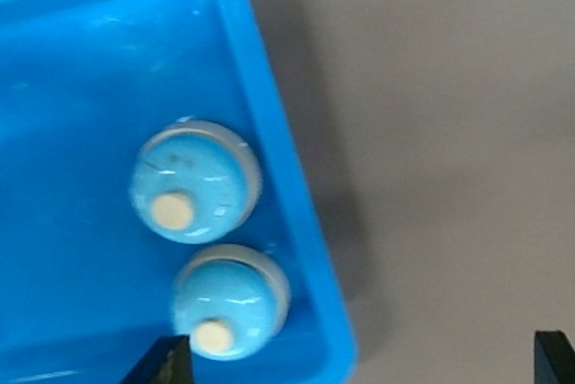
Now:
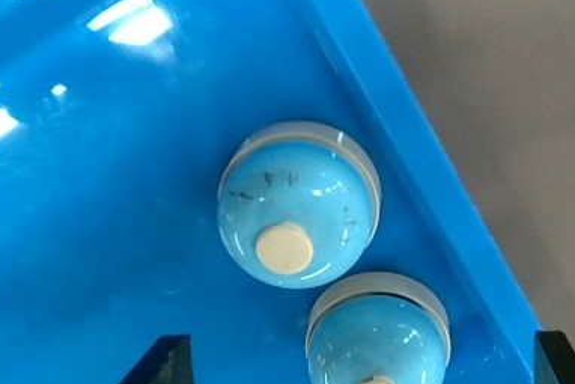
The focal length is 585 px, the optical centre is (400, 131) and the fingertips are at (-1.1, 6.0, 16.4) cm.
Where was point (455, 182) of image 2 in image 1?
[304, 196]
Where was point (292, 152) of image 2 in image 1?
[197, 145]
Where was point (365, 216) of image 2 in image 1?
[238, 202]
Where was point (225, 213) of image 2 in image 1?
[137, 175]
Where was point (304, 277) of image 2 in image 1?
[183, 235]
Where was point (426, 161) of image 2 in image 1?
[287, 176]
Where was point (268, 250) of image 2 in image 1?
[161, 210]
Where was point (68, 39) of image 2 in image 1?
[49, 30]
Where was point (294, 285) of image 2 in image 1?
[175, 239]
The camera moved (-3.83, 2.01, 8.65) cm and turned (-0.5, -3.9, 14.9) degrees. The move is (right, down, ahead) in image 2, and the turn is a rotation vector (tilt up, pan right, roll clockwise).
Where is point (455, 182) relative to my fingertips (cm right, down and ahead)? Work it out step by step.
Match in image 1: (304, 196)
Lens distortion: small
Corrected for the turn = (304, 196) rotated by (0.5, 3.9, -14.9) degrees = (363, 208)
Parallax in x = 363 − 455 = -92 px
Pixels from centre = 363 − 400 = -37 px
Depth = (focal length × move right − pixels from centre × move ahead) / parallax = (585 × (-3.83) − (-37) × 8.65) / (-92) = (-2240.55 − (-320.05)) / (-92) = -1920.5 / (-92) = 20.9 cm
Right of the camera = (x − centre x) × depth / focal length = (455 − 400) × 20.9 / 585 = 2.0 cm
Down from the camera = (y − centre y) × depth / focal length = (182 − 131) × 20.9 / 585 = 1.8 cm
Offset = (right, down, depth) − fingertips = (2.0, 1.8, 20.9) − (-1.1, 6.0, 16.4) = (3.1, -4.2, 4.5) cm
Between the fingers? no
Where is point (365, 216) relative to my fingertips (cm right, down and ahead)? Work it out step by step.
Match in image 1: (238, 202)
Lens distortion: small
Corrected for the turn = (238, 202) rotated by (0.5, 3.9, -14.9) degrees = (302, 229)
Parallax in x = 302 − 365 = -63 px
Pixels from centre = 302 − 400 = -98 px
Depth = (focal length × move right − pixels from centre × move ahead) / parallax = (585 × (-3.83) − (-98) × 8.65) / (-63) = (-2240.55 − (-847.7)) / (-63) = -1392.85 / (-63) = 22.1 cm
Right of the camera = (x − centre x) × depth / focal length = (365 − 400) × 22.1 / 585 = -1.3 cm
Down from the camera = (y − centre y) × depth / focal length = (216 − 131) × 22.1 / 585 = 3.2 cm
Offset = (right, down, depth) − fingertips = (-1.3, 3.2, 22.1) − (-1.1, 6.0, 16.4) = (-0.2, -2.8, 5.7) cm
Between the fingers? no
